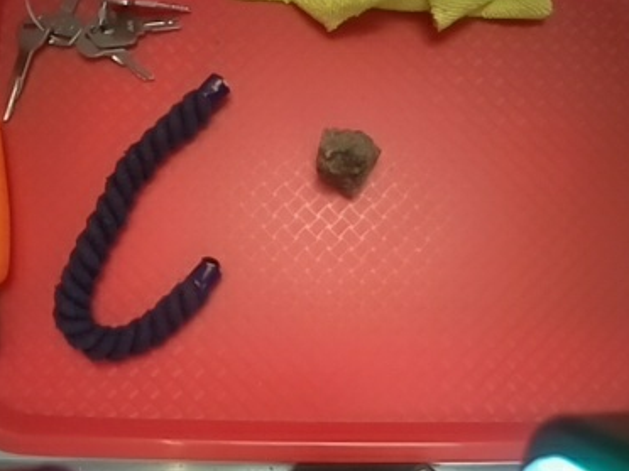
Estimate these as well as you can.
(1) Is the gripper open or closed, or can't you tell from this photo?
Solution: Can't tell from this photo
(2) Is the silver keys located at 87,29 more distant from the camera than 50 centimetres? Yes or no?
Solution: No.
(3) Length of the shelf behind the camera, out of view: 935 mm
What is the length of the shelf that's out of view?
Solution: 935 mm
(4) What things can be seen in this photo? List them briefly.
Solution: Red tray, dark blue rope, keys, brown lump, yellow cloth, part of an orange object, part of a dark teal object
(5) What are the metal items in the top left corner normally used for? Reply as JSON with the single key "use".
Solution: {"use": "opening and closing locks"}
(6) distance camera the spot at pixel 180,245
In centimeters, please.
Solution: 29.3 centimetres.
